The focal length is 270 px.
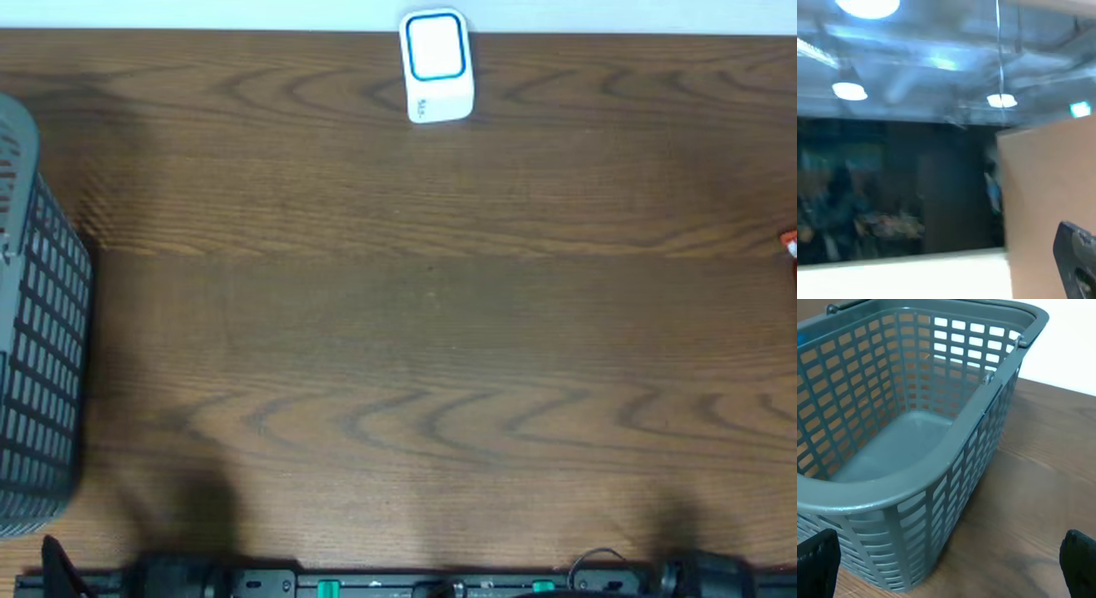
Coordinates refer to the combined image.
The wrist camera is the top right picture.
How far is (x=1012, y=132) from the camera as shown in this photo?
0.794m

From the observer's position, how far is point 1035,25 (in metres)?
0.937

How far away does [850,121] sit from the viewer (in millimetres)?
836

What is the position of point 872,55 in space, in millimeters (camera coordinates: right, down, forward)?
(-244, -309, 866)

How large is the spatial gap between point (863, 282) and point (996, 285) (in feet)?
1.311

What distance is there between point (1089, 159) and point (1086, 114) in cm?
9.0

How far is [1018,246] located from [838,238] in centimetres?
52.6

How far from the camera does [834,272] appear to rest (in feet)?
2.334

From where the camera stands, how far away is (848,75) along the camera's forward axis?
842 mm

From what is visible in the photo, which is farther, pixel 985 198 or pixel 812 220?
pixel 985 198

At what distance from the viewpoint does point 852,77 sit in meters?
0.847

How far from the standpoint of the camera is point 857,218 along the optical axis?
80.9 centimetres

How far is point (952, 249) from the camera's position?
874 mm

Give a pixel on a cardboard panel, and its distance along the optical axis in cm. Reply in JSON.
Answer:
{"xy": [1083, 191], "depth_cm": 60.0}

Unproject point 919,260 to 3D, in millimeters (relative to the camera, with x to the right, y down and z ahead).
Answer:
(-84, 337, 814)

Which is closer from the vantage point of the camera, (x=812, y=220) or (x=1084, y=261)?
(x=1084, y=261)

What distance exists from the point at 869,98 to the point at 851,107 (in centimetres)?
6.9

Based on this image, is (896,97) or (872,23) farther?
(896,97)
